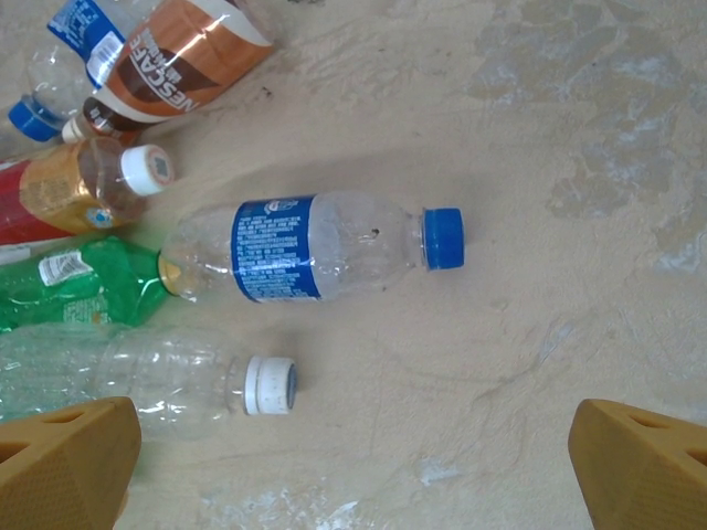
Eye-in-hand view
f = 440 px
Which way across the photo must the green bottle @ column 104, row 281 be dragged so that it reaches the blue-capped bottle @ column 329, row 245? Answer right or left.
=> right
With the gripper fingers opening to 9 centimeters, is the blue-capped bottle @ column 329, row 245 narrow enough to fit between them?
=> Yes
